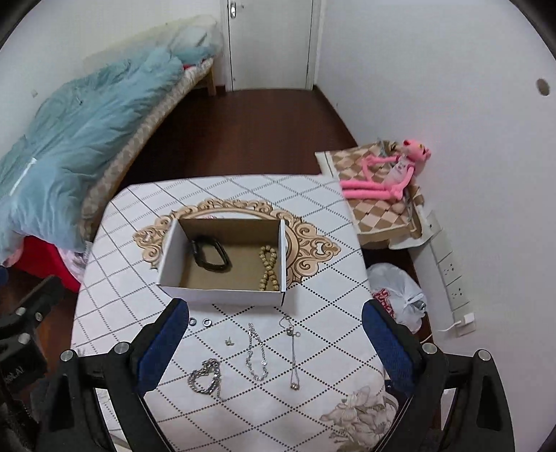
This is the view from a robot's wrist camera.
### Depth of the spot at pixel (293, 107) from the viewer, in millimeters?
1802 mm

### Which one is closer to the lens, the spot at pixel (409, 251) or the spot at pixel (361, 361), in this image?
the spot at pixel (361, 361)

### distance the spot at pixel (197, 262) and the spot at pixel (263, 118)
(in millimeters)
1577 mm

### Which one is more distant from the lens: the spot at pixel (387, 143) or the spot at pixel (197, 262)?
the spot at pixel (387, 143)

